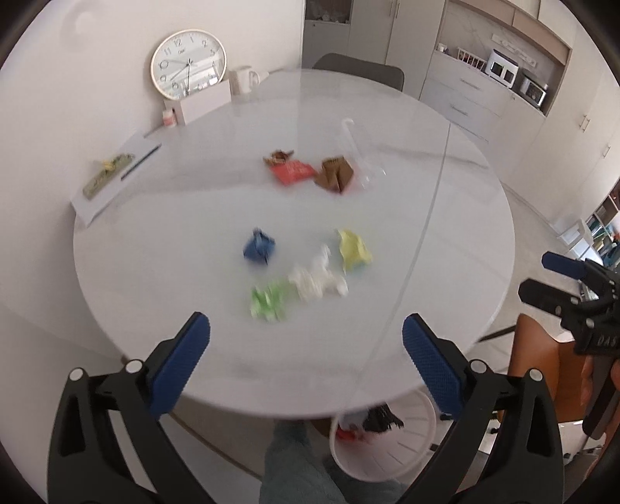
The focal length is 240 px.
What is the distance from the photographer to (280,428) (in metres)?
0.70

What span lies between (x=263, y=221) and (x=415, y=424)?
24.13 inches

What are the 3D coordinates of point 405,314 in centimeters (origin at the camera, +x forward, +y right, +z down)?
(31.3, 14.4, 9.0)

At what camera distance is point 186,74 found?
50.2 cm

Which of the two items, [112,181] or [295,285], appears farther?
[112,181]

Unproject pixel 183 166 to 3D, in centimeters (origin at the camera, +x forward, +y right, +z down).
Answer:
(46.0, -27.5, -19.3)

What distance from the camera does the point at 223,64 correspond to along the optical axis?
0.56m

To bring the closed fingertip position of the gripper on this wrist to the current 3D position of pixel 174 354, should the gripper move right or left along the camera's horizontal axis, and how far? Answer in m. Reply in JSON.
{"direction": "left", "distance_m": 0.050}

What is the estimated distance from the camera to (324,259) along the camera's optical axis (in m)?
0.32

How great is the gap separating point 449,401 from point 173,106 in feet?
2.64

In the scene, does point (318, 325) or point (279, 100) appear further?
point (279, 100)

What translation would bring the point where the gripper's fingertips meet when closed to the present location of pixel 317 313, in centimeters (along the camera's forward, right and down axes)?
(17.9, 1.6, 4.7)

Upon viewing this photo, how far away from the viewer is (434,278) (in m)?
0.35

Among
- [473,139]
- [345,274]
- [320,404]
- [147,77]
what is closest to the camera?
[320,404]

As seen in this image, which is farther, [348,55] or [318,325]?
[348,55]

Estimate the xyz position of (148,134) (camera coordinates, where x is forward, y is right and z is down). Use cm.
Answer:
(55.0, -48.5, -36.2)

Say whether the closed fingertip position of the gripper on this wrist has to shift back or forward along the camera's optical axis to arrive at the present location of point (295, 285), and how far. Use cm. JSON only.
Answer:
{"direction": "forward", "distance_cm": 18.5}

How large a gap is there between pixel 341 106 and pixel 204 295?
671 millimetres

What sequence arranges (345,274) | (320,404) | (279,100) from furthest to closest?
(279,100), (345,274), (320,404)

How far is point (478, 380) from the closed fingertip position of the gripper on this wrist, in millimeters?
96

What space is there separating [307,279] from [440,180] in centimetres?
42.3

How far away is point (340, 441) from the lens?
0.51 m

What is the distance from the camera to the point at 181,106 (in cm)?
51.4

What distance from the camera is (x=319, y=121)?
0.58 metres

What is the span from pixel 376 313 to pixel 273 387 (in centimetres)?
17.0

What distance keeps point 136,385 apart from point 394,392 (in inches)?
11.71

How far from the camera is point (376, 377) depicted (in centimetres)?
26.7
